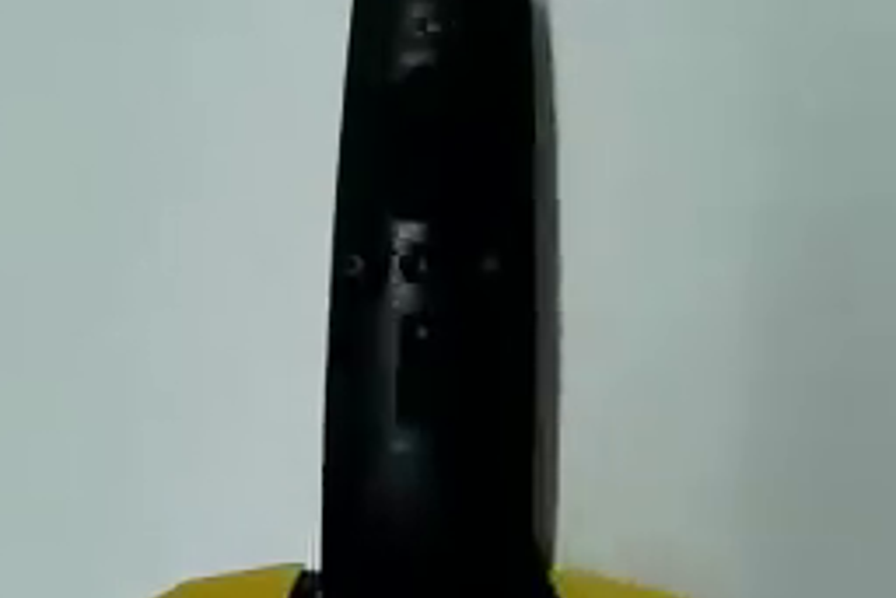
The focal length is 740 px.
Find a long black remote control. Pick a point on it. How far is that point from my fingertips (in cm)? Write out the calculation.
Where the fingertips would meet: at (424, 486), depth ≈ 12.4 cm
Long black remote control: at (435, 578), depth ≈ 10.3 cm
Ahead = object depth - fingertip depth = 10.3 - 12.4 = -2.1 cm
Right of the fingertips ≈ 0.2 cm
Down from the fingertips ≈ 0.7 cm
Total distance = sqrt(ahead^2 + right^2 + down^2) = sqrt((-2.1)^2 + 0.2^2 + 0.7^2) = 2.2 cm
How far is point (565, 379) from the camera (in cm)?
13.3
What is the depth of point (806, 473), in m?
0.12
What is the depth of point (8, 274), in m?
0.17
